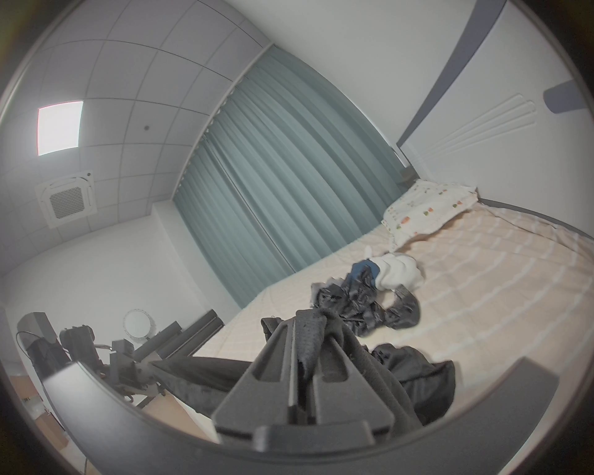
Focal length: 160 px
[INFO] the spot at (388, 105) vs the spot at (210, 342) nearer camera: The spot at (388, 105).
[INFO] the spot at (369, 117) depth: 117.3cm.
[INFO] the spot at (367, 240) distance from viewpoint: 108.3cm.
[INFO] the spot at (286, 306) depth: 94.4cm.
